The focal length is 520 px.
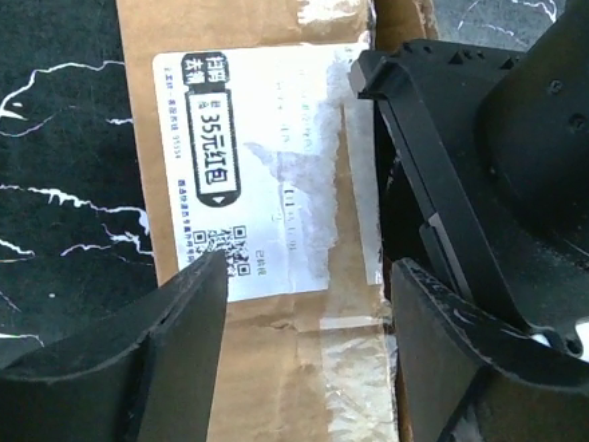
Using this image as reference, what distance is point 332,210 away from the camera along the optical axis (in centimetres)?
16.3

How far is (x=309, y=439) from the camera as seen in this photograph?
181 mm

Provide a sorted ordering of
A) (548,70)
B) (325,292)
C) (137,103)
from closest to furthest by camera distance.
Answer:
(548,70), (137,103), (325,292)

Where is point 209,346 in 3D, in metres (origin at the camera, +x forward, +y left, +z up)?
(0.126, 0.020, -0.030)

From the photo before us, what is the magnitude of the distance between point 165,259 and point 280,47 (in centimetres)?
7.1

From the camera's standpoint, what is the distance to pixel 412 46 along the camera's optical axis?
0.135 m

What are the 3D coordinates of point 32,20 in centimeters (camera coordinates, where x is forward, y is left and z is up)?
(20.2, 10.1, 7.7)

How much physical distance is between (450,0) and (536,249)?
0.164 meters

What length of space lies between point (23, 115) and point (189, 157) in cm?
9.7

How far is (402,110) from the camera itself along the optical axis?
130 millimetres

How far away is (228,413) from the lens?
0.565 ft

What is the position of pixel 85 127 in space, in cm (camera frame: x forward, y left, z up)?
(21.3, 8.5, 3.8)

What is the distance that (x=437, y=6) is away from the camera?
0.232 meters

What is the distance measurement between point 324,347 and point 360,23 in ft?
0.337

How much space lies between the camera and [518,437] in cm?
6.1

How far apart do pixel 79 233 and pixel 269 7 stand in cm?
12.9

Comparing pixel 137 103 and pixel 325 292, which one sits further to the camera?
pixel 325 292

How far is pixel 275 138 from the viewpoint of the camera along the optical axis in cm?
15.5

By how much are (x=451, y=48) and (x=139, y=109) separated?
9.0cm

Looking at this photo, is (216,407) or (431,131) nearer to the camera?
(431,131)

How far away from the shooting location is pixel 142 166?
152 mm

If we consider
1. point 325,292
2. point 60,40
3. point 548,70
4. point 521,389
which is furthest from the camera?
point 60,40

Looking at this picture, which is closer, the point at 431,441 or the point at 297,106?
the point at 431,441
